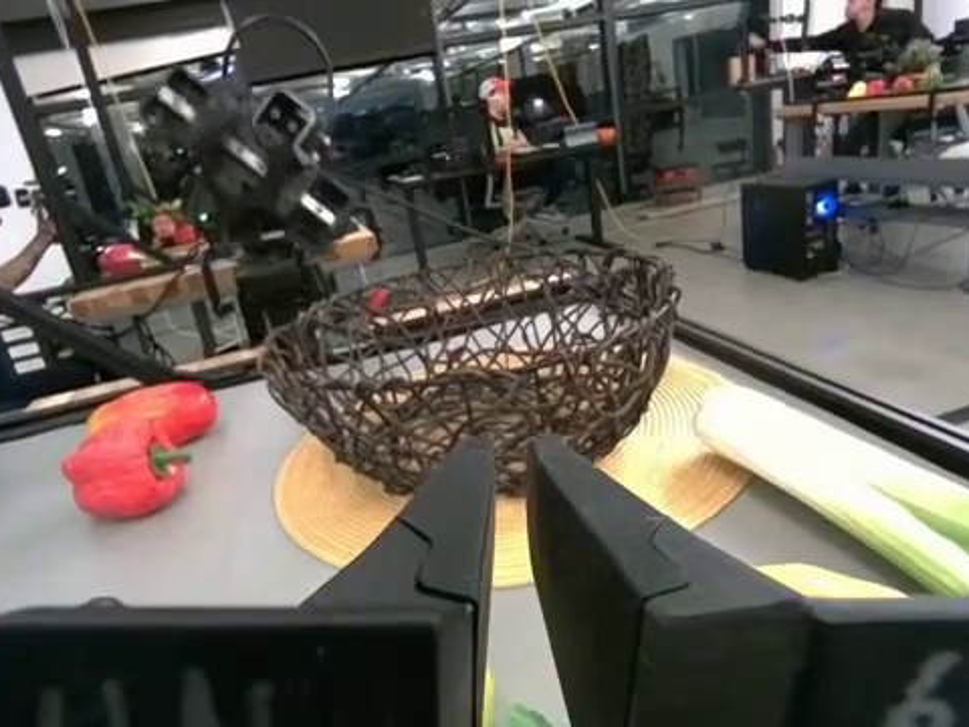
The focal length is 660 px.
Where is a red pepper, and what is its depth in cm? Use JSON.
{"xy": [124, 471], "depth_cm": 48.7}
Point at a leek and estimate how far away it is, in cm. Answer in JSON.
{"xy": [818, 463], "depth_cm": 36.2}
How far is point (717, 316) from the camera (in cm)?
306.6
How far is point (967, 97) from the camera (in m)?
2.544
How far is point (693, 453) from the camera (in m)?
0.445
